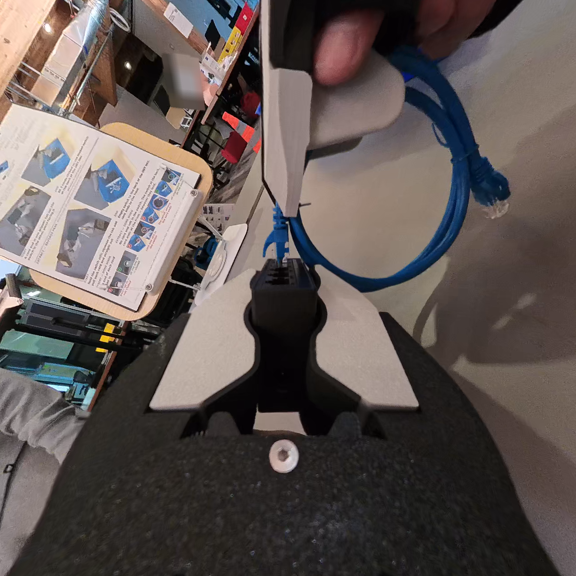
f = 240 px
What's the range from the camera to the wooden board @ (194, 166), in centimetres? 46.7 centimetres.
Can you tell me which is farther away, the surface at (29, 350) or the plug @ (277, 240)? The surface at (29, 350).
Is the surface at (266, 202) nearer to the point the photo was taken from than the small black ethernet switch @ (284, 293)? No.
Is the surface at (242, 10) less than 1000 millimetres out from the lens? No.
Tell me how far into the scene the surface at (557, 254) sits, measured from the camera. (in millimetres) 133 millimetres.
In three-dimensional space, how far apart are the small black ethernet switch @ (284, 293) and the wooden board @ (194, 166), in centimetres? 48.5 centimetres.
